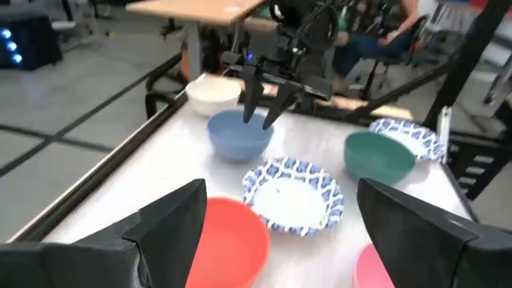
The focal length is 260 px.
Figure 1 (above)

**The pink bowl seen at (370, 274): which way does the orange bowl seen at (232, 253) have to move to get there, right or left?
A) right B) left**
A

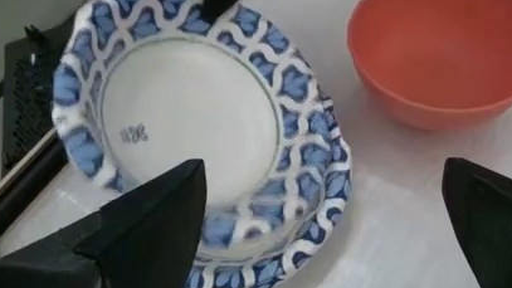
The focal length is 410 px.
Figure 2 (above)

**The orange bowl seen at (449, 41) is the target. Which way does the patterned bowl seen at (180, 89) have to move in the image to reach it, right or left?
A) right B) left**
A

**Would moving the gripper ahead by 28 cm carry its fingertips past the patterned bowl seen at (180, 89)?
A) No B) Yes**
B

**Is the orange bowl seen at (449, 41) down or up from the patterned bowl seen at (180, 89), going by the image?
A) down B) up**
B

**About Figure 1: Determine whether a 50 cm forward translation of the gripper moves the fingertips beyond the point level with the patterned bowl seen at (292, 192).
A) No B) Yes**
B

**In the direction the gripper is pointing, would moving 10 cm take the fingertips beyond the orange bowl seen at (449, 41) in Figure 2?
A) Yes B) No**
B

